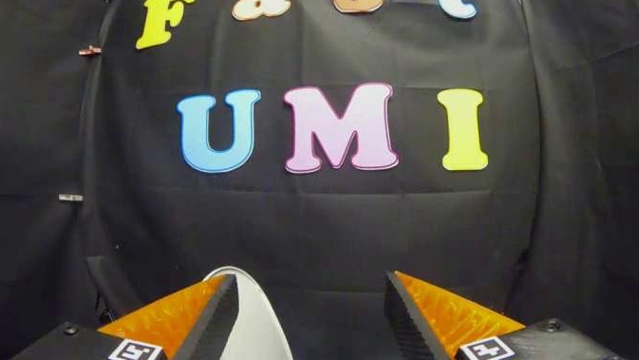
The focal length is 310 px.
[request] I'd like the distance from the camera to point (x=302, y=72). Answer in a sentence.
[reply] The estimated depth of point (x=302, y=72) from the camera is 977 millimetres.
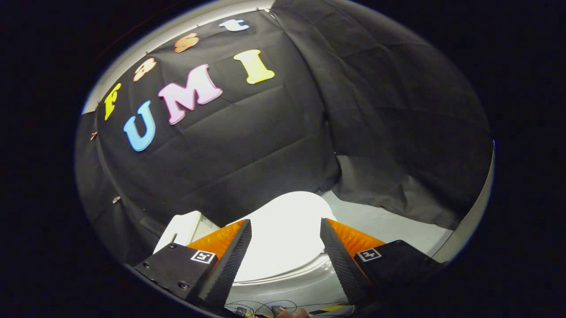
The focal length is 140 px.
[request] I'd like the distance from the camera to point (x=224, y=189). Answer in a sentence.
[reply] The estimated depth of point (x=224, y=189) from the camera is 780 millimetres.
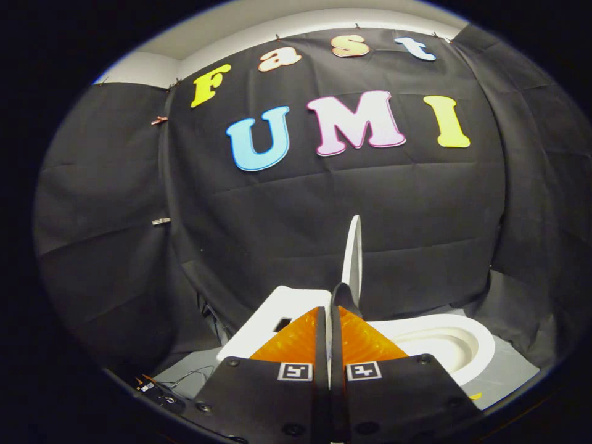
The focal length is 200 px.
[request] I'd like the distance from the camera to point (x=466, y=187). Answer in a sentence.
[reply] The estimated depth of point (x=466, y=187) from the camera is 596 millimetres.
